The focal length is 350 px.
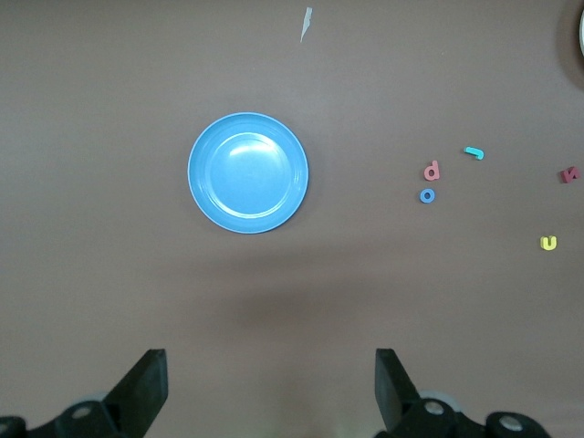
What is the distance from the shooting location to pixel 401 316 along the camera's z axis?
2.116 ft

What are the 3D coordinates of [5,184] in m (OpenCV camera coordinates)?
(-0.504, -0.066, 0.610)

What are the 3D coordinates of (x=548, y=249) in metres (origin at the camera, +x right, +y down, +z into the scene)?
(0.454, 0.047, 0.626)

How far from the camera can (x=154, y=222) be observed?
62.0 centimetres

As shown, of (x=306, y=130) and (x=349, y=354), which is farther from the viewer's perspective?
(x=349, y=354)

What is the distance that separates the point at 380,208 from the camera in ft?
2.019

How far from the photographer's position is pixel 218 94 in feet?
1.927

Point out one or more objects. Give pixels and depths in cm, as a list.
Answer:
- blue plate [248,172]: 59.9 cm

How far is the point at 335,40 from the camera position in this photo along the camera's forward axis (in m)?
0.574

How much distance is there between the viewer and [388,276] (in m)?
0.634

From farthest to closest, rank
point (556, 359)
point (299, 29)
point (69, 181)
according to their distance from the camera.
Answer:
point (556, 359), point (69, 181), point (299, 29)

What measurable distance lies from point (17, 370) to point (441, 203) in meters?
0.839

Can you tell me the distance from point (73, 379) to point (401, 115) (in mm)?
769

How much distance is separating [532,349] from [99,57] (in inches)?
36.40

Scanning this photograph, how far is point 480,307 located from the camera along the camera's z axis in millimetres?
642

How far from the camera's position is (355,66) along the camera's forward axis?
580 millimetres

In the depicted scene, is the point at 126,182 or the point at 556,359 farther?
the point at 556,359

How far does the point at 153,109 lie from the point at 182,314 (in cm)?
36.4
